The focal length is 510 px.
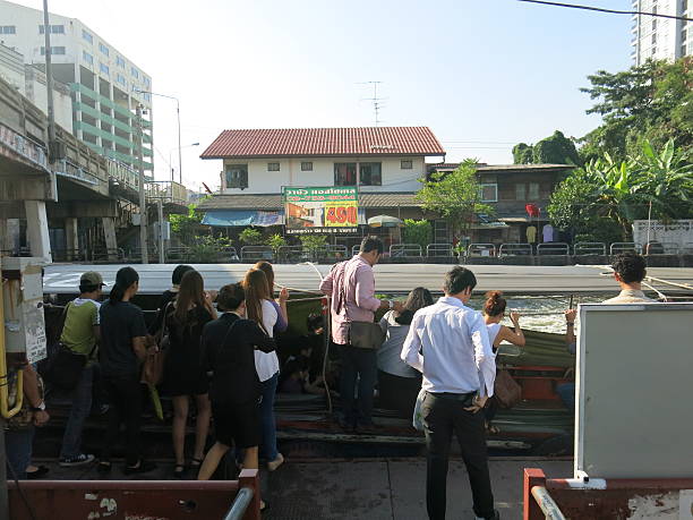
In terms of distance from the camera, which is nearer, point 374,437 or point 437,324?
point 437,324

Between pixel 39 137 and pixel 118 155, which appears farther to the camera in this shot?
pixel 118 155

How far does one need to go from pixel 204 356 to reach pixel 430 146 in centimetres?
2753

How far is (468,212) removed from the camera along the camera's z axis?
24.1m

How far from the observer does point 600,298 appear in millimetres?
5105

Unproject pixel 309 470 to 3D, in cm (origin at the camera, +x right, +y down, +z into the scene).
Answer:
(-30, 170, 414)

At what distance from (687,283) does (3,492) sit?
5170 millimetres

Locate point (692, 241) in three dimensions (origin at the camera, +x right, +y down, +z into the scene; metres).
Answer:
(13.83, -0.72, 20.53)

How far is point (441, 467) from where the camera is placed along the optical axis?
3.15m

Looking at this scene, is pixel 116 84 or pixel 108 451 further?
pixel 116 84

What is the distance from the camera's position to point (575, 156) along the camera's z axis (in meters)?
36.2

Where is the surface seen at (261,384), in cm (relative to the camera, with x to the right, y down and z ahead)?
(-59, 87, 357)

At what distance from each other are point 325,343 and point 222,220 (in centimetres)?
2238

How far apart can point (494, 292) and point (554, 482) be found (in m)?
1.93

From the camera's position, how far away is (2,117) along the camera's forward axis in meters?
12.2

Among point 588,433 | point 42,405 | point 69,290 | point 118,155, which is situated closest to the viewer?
point 588,433

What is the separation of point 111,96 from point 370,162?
48.2 metres

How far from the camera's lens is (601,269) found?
5250 millimetres

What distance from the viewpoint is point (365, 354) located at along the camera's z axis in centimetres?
419

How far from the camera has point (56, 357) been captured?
13.4 feet

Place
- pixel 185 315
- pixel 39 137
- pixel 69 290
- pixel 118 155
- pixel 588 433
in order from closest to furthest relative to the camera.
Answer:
pixel 588 433, pixel 185 315, pixel 69 290, pixel 39 137, pixel 118 155

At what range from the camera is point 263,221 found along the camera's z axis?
26.2 m

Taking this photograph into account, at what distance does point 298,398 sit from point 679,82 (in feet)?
115
